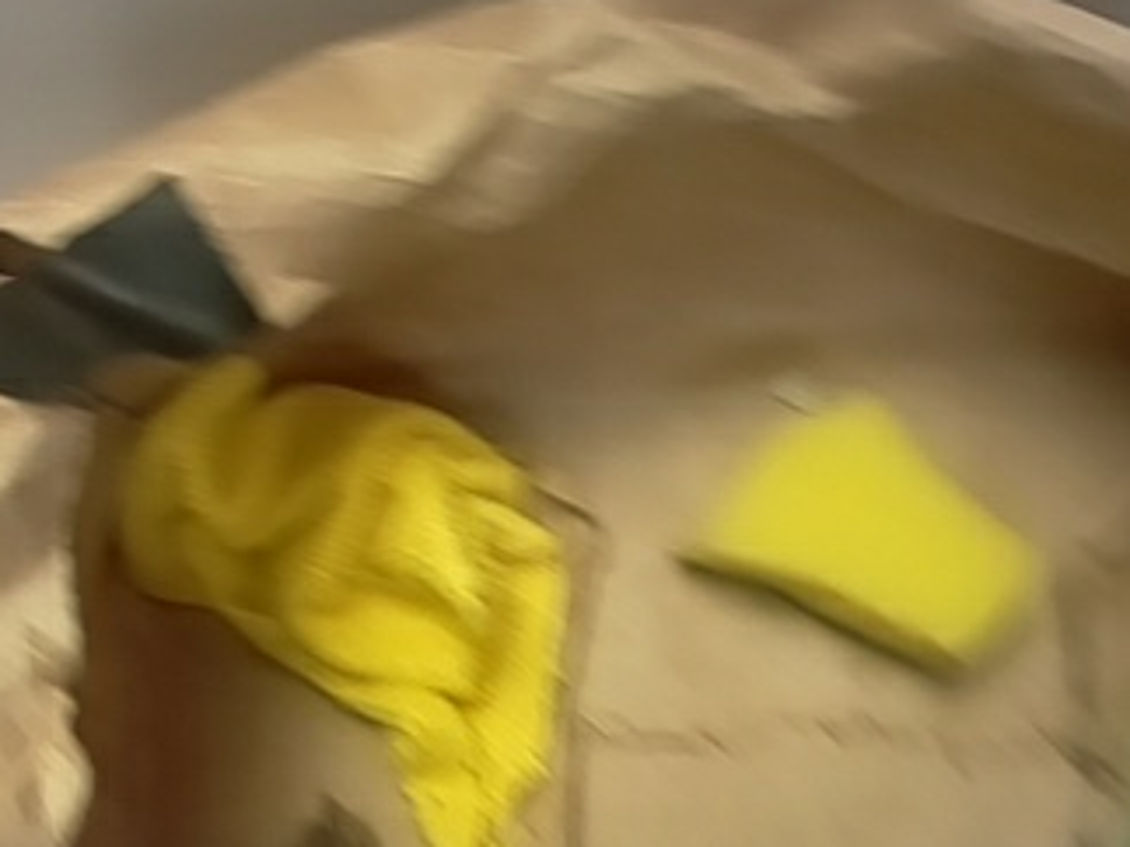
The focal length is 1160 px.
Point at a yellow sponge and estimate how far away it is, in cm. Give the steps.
Location: (876, 533)
Opposite edges: (836, 628), (917, 446)
Size in pixels = √((917 − 836)² + (628 − 446)²) = 199 px
Physical size ≈ 3.8 cm
Distance = focal length × physical size ÷ size in pixels = 1160 × 3.8 ÷ 199 = 22.2 cm
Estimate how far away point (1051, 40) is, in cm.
15.3
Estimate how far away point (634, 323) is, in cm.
23.7
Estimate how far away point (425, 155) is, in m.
0.15
